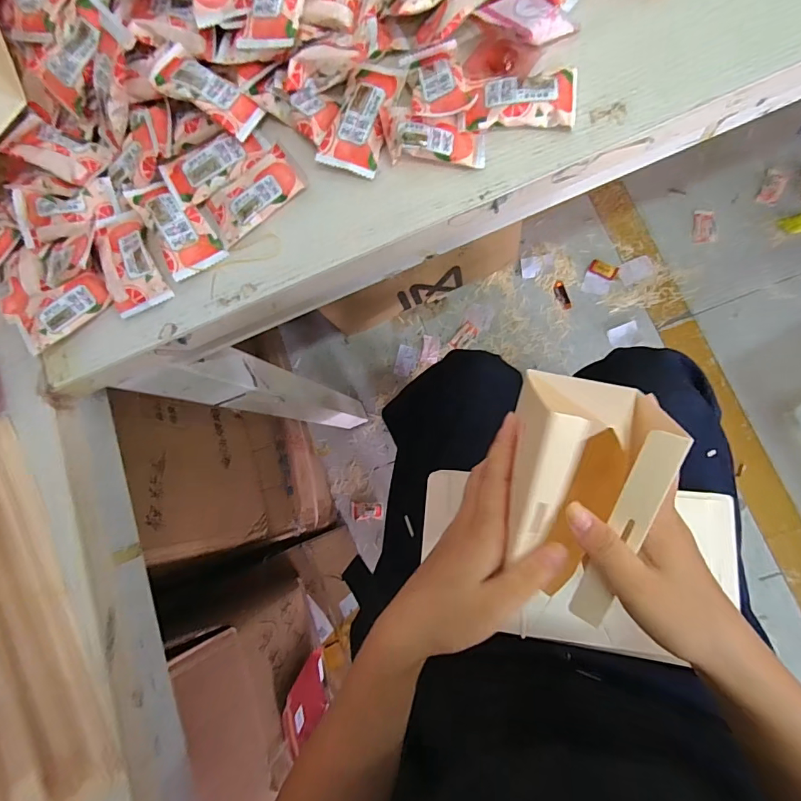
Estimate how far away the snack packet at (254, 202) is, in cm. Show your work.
Edge pixels: (215, 228), (293, 165)
Actual span ≈ 6.8 cm
Span in pixels = √((293 - 215)² + (228 - 165)²) = 100 px
Focal length ≈ 440 px
Depth = focal length · actual span / span in pixels = 440 · 6.8 / 100 = 29.9 cm
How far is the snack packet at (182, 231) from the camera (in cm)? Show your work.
Edge pixels: (152, 184), (203, 270)
Actual span ≈ 6.9 cm
Span in pixels = √((203 - 152)² + (270 - 184)²) = 100 px
Depth = focal length · actual span / span in pixels = 440 · 6.9 / 100 = 30.4 cm
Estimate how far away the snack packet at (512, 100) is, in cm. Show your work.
Edge pixels: (462, 113), (576, 110)
Actual span ≈ 7.1 cm
Span in pixels = √((576 - 462)² + (113 - 110)²) = 114 px
Depth = focal length · actual span / span in pixels = 440 · 7.1 / 114 = 27.4 cm
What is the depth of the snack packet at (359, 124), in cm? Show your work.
Edge pixels: (375, 70), (343, 171)
Actual span ≈ 6.9 cm
Span in pixels = √((375 - 343)² + (171 - 70)²) = 106 px
Depth = focal length · actual span / span in pixels = 440 · 6.9 / 106 = 28.6 cm
